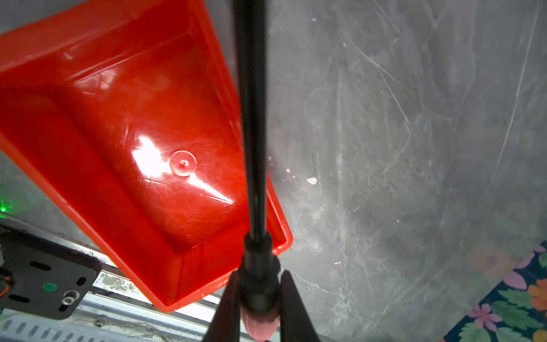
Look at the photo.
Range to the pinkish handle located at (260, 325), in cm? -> 8.0 cm
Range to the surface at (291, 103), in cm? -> 19.9 cm
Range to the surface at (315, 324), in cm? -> 33.8 cm
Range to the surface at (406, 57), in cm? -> 21.7 cm
